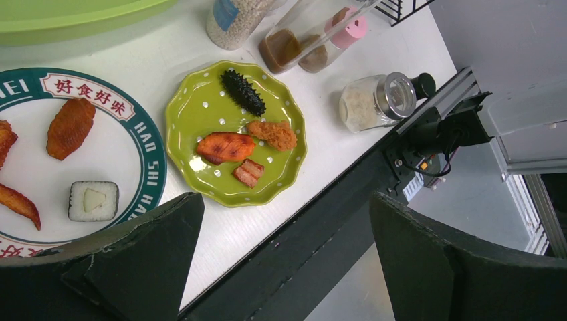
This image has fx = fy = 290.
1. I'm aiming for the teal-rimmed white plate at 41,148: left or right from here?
left
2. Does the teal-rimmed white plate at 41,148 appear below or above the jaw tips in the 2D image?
above
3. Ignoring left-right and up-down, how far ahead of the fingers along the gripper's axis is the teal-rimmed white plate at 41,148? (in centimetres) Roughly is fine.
12
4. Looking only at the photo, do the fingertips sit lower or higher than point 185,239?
higher
